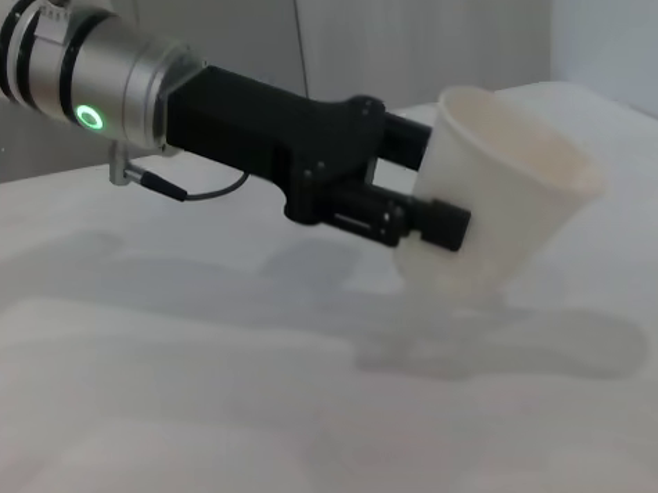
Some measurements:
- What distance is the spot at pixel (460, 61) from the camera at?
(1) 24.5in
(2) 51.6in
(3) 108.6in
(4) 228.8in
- 2
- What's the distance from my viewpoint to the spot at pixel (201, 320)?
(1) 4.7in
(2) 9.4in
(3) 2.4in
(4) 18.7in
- 4
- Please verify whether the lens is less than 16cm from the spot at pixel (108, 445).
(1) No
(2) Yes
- 1
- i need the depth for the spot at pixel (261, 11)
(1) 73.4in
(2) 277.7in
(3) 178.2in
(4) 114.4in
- 1
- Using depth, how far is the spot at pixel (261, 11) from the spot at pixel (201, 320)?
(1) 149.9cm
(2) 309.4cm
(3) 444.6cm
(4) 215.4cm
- 1
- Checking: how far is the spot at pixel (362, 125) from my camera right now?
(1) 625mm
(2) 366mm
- 2
